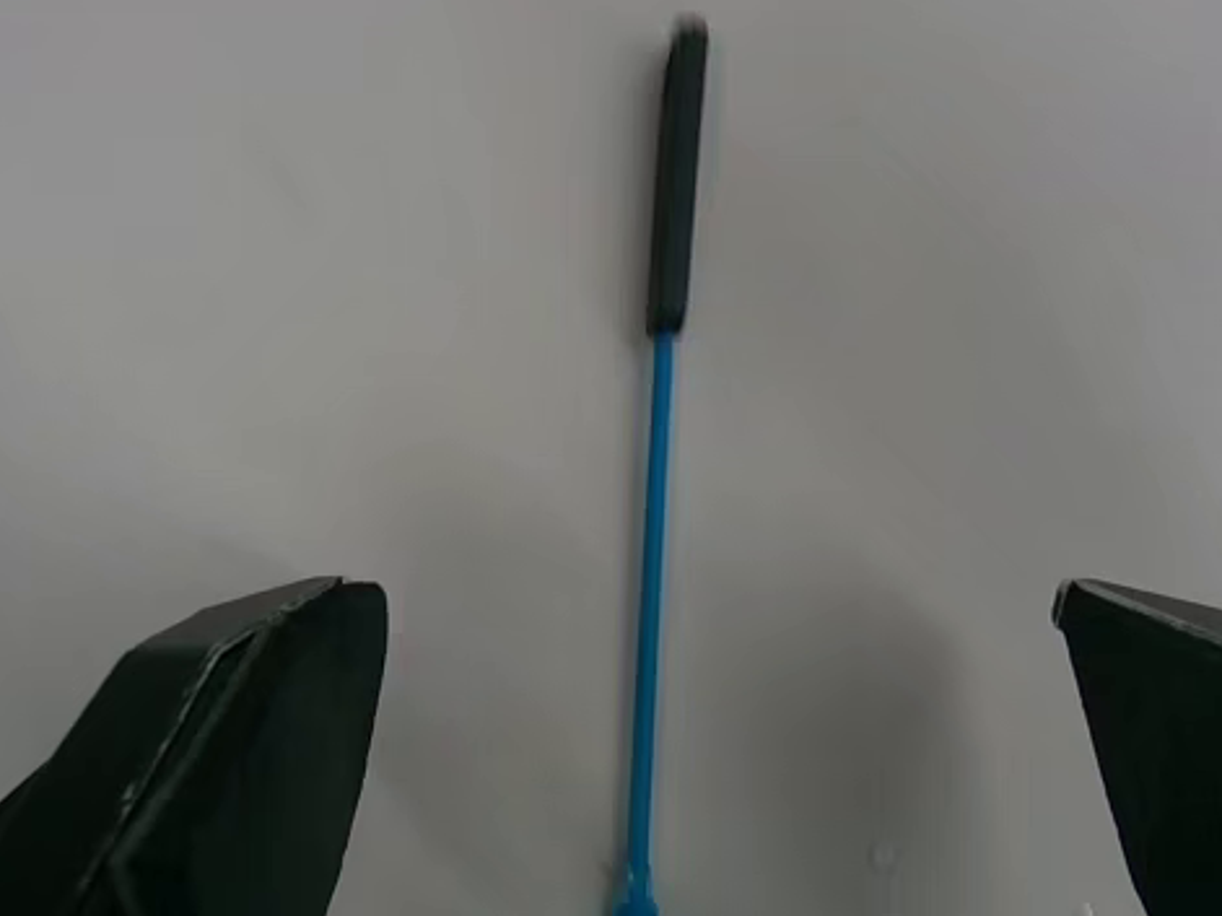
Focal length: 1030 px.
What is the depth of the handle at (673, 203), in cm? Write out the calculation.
Actual size ≈ 3.8 cm
Edge pixels: (663, 334), (688, 18)
Size in the image = √((688 - 663)² + (334 - 18)²) = 317 px
Distance = focal length · actual size / size in the image = 1030 · 3.8 / 317 = 12.3 cm
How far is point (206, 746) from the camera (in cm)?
6.4
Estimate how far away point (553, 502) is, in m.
0.12
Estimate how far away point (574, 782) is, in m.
0.11
